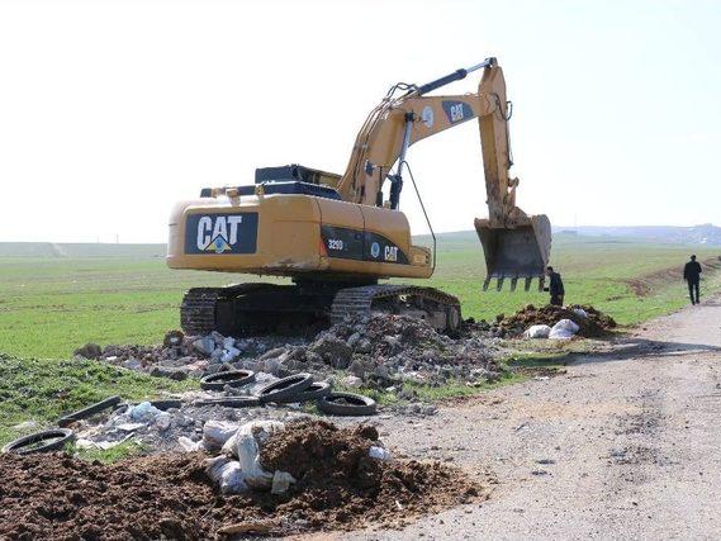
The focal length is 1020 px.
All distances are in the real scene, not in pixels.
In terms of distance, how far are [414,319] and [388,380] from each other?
4.23 metres

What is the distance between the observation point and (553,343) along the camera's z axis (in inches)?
808

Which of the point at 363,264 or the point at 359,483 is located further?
the point at 363,264

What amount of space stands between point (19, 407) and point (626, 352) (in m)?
11.4

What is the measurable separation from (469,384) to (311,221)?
4.42 m

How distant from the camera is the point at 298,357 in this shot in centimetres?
1538

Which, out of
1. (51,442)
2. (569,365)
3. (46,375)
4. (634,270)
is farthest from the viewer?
(634,270)

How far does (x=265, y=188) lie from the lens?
59.3 feet

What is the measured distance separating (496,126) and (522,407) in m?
12.1

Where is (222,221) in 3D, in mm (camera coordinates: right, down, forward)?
(-2424, -867, 17911)

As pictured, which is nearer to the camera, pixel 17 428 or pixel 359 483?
pixel 359 483

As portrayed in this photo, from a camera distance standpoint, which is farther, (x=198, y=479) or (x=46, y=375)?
(x=46, y=375)

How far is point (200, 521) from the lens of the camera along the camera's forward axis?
7065 mm

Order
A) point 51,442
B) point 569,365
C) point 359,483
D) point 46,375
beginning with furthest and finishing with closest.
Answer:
point 569,365 → point 46,375 → point 51,442 → point 359,483

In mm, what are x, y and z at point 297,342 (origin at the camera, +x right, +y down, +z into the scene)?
(-1155, 1317, 18612)

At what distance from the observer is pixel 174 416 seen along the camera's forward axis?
10.6m

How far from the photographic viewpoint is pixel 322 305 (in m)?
19.8

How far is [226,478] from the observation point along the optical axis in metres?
7.75

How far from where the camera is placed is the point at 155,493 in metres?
7.26

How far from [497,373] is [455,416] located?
3.81 meters

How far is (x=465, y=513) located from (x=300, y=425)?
5.45 feet

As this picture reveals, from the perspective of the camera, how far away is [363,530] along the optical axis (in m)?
7.01

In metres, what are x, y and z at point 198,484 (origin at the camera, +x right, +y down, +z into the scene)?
(-1.25, 1.65, 7.85)
